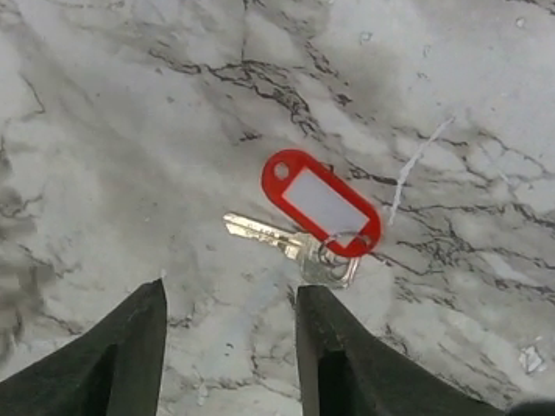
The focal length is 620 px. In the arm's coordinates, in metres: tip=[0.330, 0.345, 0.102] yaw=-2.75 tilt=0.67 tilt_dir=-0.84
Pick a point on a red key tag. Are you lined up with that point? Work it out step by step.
Red key tag: pixel (303, 186)
Spot straight below the gripper: (294, 212)
Error right in the image ≈ 0.003 m
Error up in the image ≈ 0.011 m
Image right, in the arm's axes = (cos(yaw), sin(yaw)) = (cos(-2.75), sin(-2.75)) = (-0.924, -0.382)
Image up, in the arm's axes = (-sin(yaw), cos(yaw)) = (0.382, -0.924)
Move = error right × image right + error up × image up = 0.003 × (-0.924, -0.382) + 0.011 × (0.382, -0.924) = (0.001, -0.011) m
New position = tip + move = (0.330, 0.345) + (0.001, -0.011) = (0.331, 0.334) m
Distance to move = √(0.001² + (-0.011)²) = 0.011 m
Lined up (within 0.02 m)? 0.011 < 0.02, so yes
